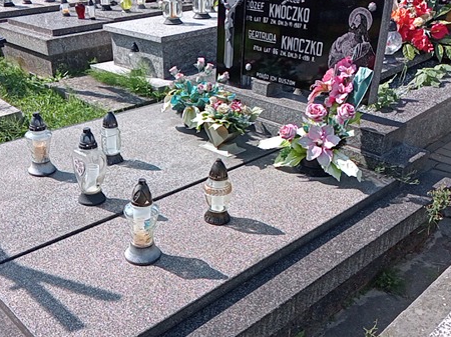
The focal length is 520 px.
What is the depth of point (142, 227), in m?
1.736
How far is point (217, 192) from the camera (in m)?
2.094
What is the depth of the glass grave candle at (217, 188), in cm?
215.1
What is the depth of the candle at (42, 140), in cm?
258.8
